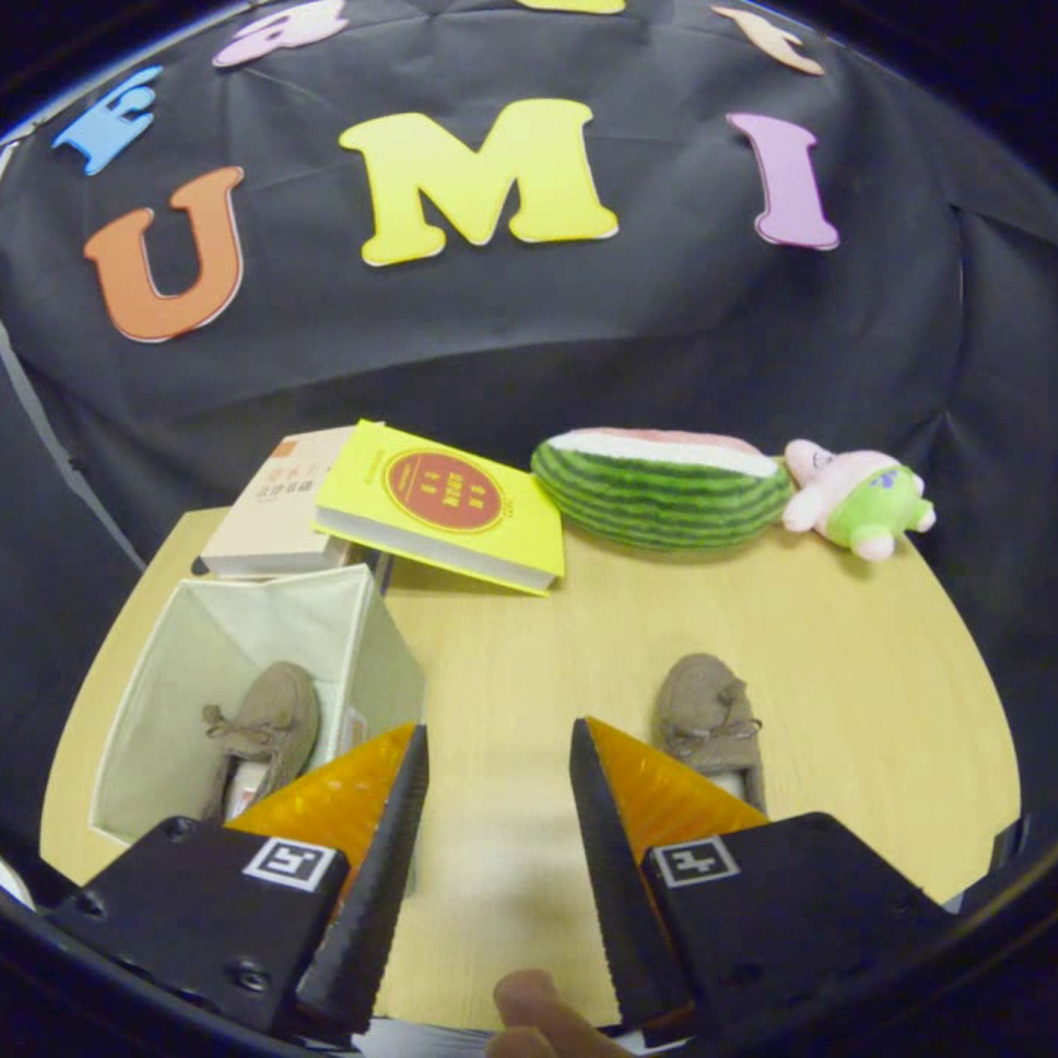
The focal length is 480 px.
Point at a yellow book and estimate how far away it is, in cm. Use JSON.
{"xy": [420, 501], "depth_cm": 47.6}
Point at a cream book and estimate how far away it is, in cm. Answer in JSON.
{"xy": [265, 545], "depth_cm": 45.1}
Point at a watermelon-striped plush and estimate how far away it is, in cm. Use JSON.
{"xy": [663, 490], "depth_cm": 44.4}
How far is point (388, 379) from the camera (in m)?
0.652
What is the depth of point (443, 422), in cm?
70.3
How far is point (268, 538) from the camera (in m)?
0.458
